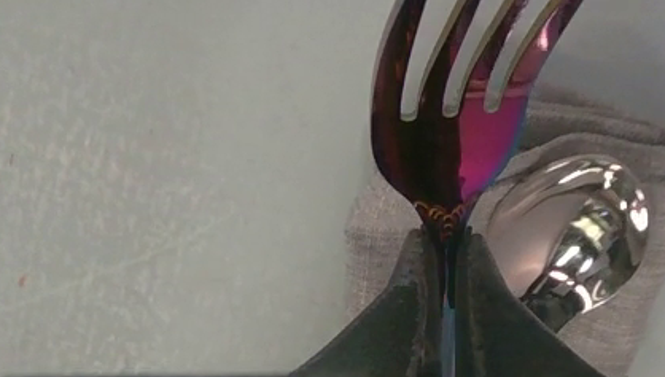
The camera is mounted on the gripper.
Question: Am I right that the surface at [436, 322] is closer to the camera than the surface at [495, 139], or not? Reply YES or NO.
Answer: YES.

Question: depth from camera for the surface at [613, 201]
Answer in mm. Tell me briefly.
Answer: It's roughly 162 mm from the lens.

Question: Depth to the surface at [463, 167], please. Answer in mm. Tell me briefly.
Answer: About 123 mm.

Question: Which one is less deep in the scene, the surface at [213, 58] or the surface at [433, 315]? Tell me briefly.
Answer: That would be the surface at [433, 315].

Question: Length of the straight line joining the surface at [436, 322] and the surface at [463, 167] (mm)? Tell me briefly.
Answer: My estimate is 36 mm.

Question: Tell me the distance from the camera to the surface at [349, 218]. Answer in mm. Tell me briefly.
Answer: Roughly 193 mm from the viewpoint.

Question: how far away is the surface at [613, 201] from the surface at [433, 315]
Answer in mm. Tell me briefly.
Answer: My estimate is 87 mm.

